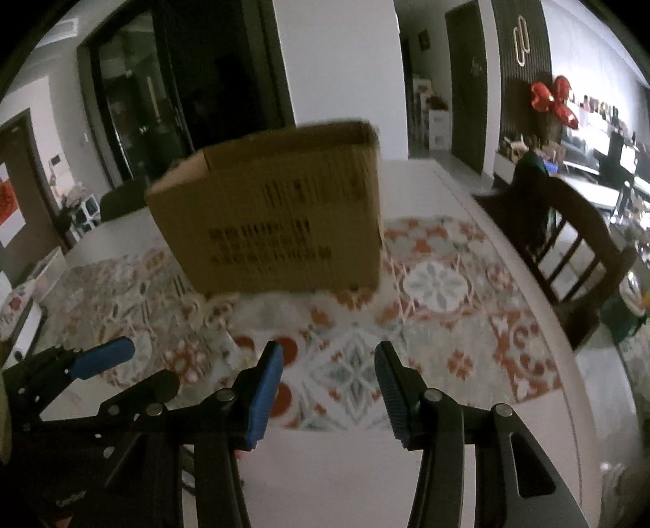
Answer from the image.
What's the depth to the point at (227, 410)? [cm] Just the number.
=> 6.9
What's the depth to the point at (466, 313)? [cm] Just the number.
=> 22.2
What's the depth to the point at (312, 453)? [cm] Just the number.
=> 15.2
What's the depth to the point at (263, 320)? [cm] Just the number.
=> 25.3
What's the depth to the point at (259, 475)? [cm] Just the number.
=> 14.0
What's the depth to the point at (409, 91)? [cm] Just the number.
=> 269.7
